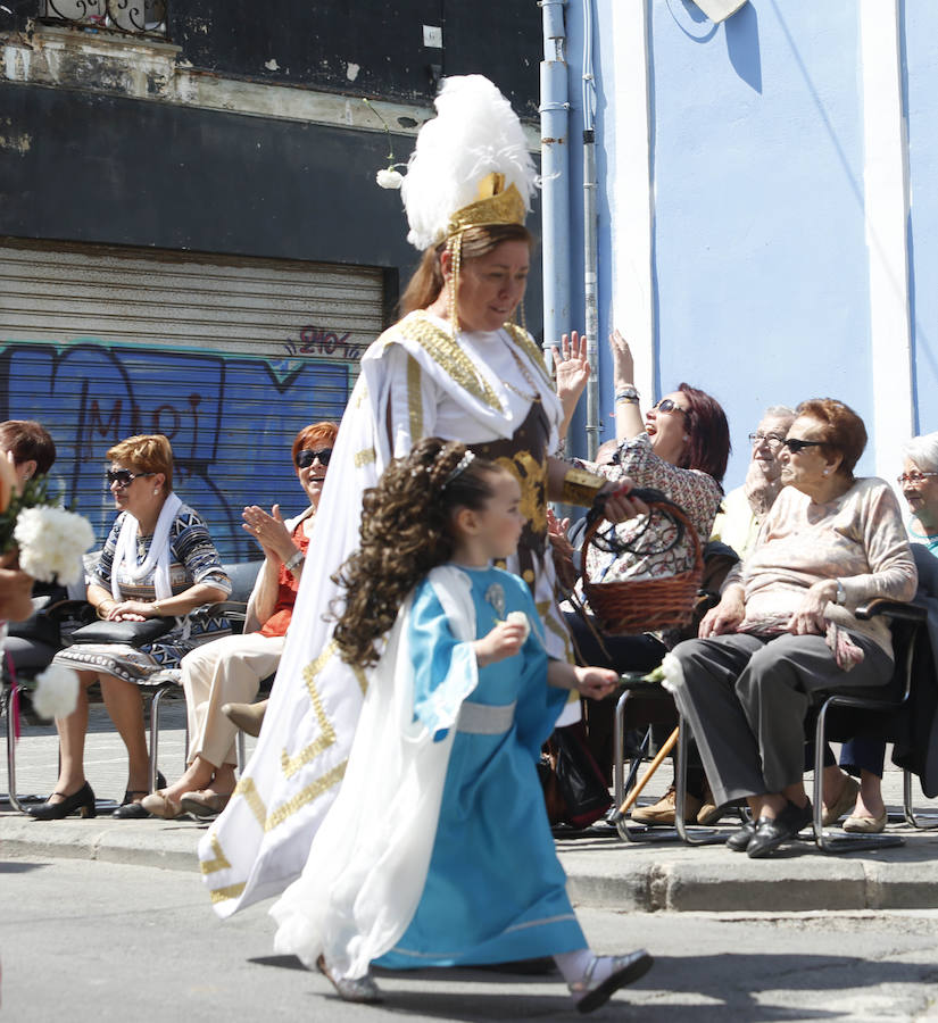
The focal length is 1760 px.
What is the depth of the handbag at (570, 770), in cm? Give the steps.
Endpoints: (557, 729), (585, 829)
Physical size: about 37.6 cm
Size in pixels = sqrt((585 - 557)^2 + (829 - 729)^2) = 104 px
Distance from the camera = focal length * physical size / size in pixels = 1760 * 37.6 / 104 = 636.3 cm
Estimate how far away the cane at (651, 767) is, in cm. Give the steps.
Endpoints: (680, 729), (619, 816)
Physical size: about 41.6 cm
Size in pixels = sqrt((680 - 619)^2 + (816 - 729)^2) = 106 px
Distance from the camera = focal length * physical size / size in pixels = 1760 * 41.6 / 106 = 690.7 cm
